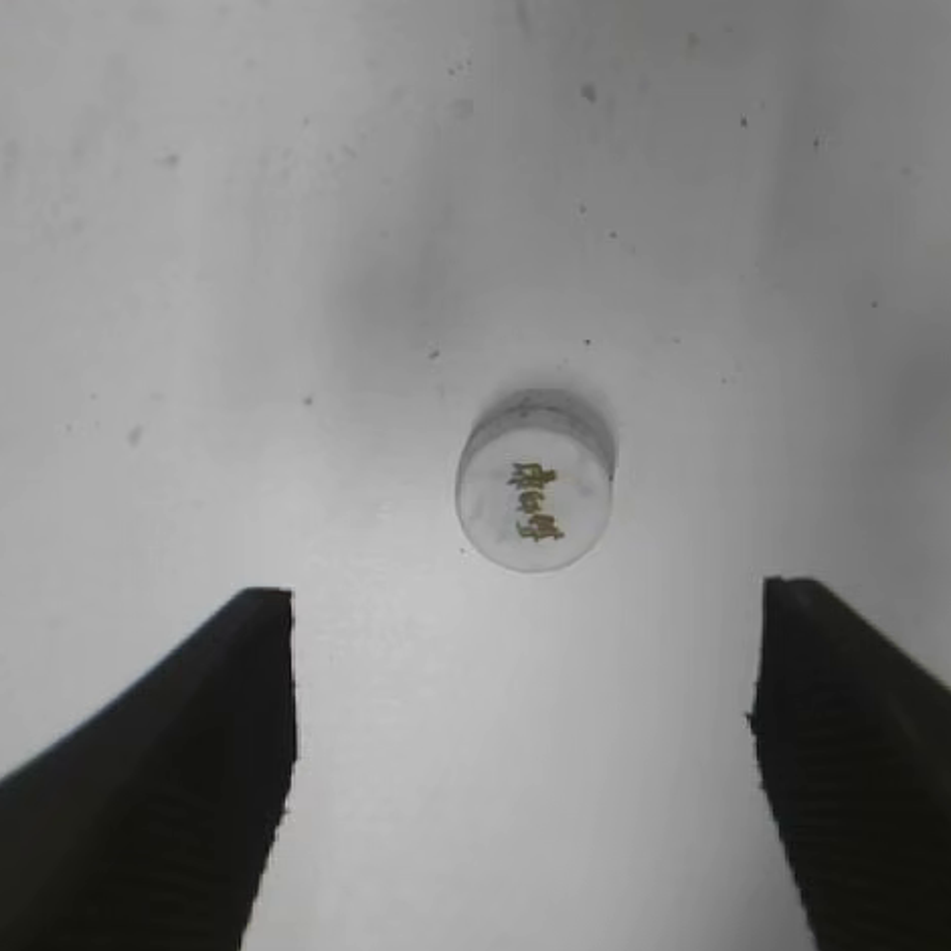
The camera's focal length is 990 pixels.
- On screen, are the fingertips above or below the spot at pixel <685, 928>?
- above
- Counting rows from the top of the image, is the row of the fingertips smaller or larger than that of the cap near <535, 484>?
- larger
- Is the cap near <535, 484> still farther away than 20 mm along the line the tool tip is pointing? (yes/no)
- yes
